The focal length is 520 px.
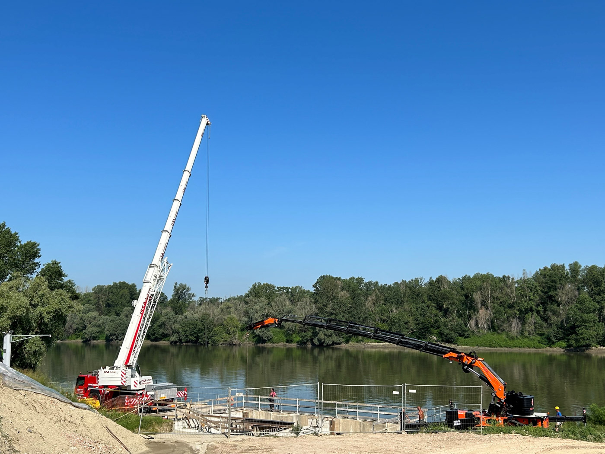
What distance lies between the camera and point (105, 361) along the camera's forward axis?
7444 cm

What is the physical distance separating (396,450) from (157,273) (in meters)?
18.6

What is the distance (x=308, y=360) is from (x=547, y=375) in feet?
111

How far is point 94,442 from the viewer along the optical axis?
1725cm

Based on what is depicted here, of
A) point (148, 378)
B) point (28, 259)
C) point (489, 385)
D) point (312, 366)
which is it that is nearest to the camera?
point (489, 385)

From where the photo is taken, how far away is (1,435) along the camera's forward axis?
1465 cm

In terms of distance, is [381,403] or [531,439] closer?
[531,439]

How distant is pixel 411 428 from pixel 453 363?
172ft

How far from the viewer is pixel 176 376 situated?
5931 centimetres

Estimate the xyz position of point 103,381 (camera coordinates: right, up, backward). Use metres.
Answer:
(-11.33, -8.77, -29.52)

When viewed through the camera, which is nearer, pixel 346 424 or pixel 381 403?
pixel 346 424

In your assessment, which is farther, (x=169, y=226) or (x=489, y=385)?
(x=169, y=226)

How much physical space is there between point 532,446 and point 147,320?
22.1 m

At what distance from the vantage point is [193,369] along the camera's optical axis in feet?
220

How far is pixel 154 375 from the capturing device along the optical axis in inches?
2366

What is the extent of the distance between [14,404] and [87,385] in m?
13.9

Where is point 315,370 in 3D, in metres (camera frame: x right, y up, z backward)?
(1.60, -17.98, -65.06)

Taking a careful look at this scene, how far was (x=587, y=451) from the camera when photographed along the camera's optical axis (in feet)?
63.8

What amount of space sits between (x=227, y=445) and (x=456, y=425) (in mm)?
10607

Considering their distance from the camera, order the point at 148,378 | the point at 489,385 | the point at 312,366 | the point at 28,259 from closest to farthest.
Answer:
the point at 489,385, the point at 148,378, the point at 28,259, the point at 312,366

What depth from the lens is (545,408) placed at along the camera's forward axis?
123 ft

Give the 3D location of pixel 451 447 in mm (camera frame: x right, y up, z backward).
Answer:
(5870, -8673, -20375)

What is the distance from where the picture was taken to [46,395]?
727 inches
